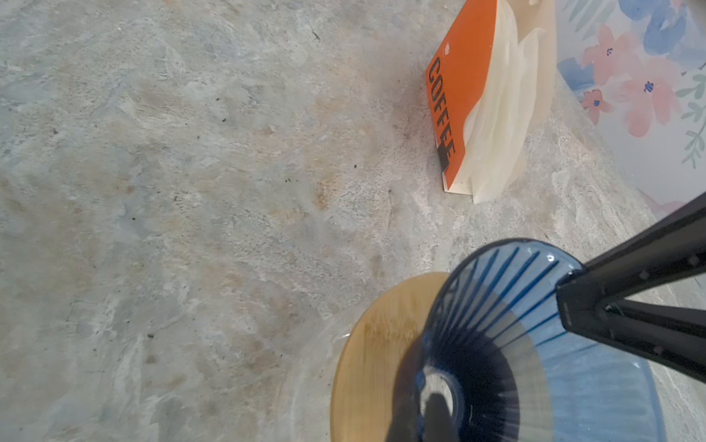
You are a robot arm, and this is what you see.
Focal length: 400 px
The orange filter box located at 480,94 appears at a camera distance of 286 mm.
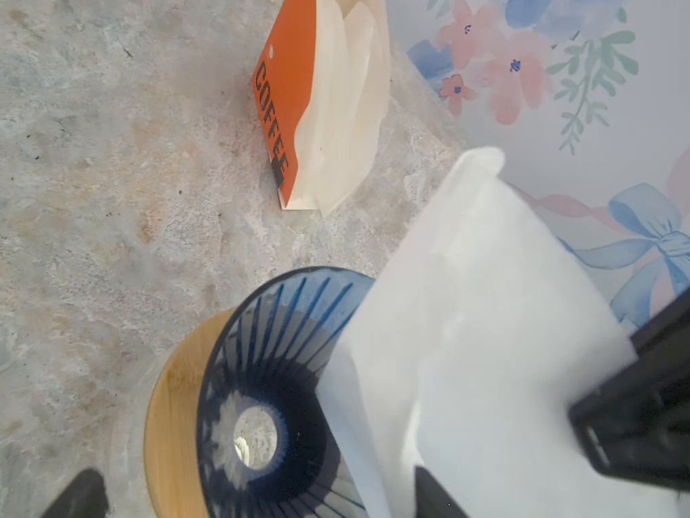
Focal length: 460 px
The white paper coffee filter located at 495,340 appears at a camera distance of 112 mm.
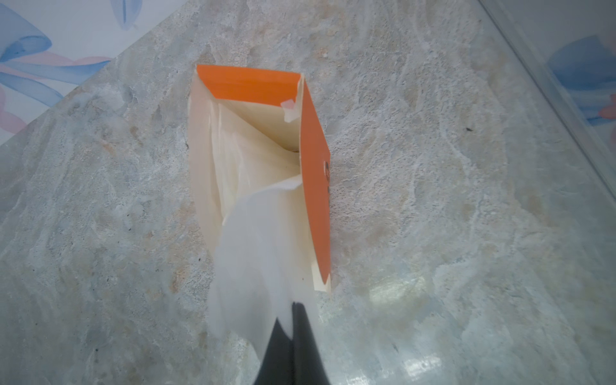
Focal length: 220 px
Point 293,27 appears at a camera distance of 234 mm.
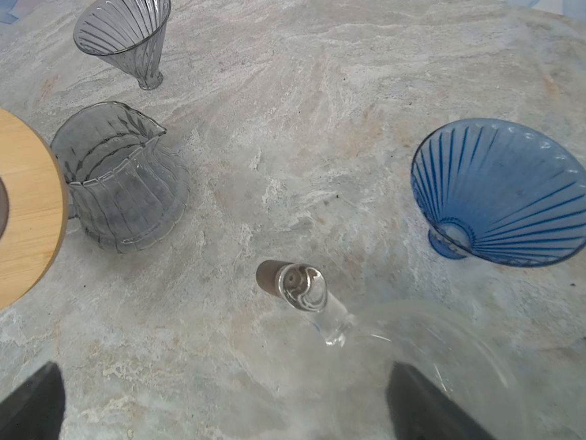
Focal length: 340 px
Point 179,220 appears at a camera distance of 314 mm.
